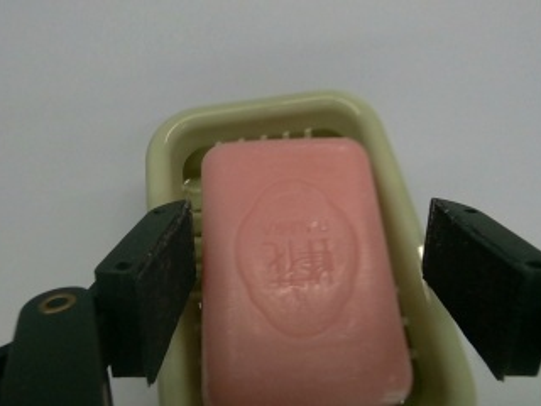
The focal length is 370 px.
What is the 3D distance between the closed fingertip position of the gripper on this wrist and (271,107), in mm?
49

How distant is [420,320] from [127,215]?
11.6 centimetres

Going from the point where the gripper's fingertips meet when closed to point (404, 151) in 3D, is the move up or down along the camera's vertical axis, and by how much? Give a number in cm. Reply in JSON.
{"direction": "up", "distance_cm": 3.1}

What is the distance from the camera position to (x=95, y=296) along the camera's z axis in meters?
0.07

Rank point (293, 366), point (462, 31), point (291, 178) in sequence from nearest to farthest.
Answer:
point (293, 366), point (291, 178), point (462, 31)

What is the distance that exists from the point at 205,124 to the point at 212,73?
0.195ft

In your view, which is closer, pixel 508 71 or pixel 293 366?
pixel 293 366

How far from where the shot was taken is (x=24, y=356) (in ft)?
0.17

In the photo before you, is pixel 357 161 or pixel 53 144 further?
pixel 53 144

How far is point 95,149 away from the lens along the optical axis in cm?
16.4

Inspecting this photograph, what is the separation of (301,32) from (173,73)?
70 millimetres

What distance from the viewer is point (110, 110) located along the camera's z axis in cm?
17.3

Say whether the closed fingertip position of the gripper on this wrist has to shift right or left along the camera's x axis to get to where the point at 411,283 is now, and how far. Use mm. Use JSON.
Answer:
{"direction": "right", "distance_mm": 33}

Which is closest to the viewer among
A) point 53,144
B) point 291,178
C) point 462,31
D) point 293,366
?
point 293,366

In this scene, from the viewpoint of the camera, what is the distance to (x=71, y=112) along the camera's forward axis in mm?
172

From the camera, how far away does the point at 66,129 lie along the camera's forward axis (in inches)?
6.63

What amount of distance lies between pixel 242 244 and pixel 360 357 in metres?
0.04

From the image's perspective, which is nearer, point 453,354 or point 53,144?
point 453,354

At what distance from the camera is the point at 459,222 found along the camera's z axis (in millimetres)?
82

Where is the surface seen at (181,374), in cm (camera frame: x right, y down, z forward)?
(-2.5, 4.8, 10.2)

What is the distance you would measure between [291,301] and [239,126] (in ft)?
0.23

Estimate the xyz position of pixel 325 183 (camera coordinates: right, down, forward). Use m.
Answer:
(0.016, -0.006, 0.106)

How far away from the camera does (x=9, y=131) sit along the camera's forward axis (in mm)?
168

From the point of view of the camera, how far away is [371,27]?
0.19 meters

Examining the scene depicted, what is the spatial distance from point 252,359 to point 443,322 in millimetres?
57

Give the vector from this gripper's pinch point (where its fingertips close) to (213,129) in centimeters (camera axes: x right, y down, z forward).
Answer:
(-3.1, -3.5, 2.2)

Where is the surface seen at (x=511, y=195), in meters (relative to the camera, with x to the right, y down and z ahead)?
(0.104, -0.003, 0.156)
